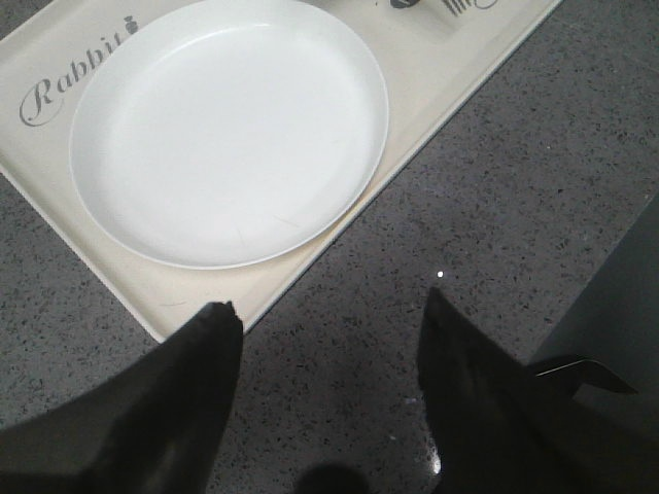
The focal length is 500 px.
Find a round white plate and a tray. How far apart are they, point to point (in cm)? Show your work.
Round white plate: pixel (230, 131), depth ≈ 30.7 cm
Tray: pixel (436, 54), depth ≈ 31.8 cm
Offset in the image plane ≈ 13.7 cm
Depth offset = 31.8 - 30.7 = 1.1 cm
Straight-line distance = √(offset in the image plane² + depth offset²) = √(13.7² + 1.1²) = 13.7 cm
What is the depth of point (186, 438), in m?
0.088
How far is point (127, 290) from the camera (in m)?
0.270
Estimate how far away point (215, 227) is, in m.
0.282
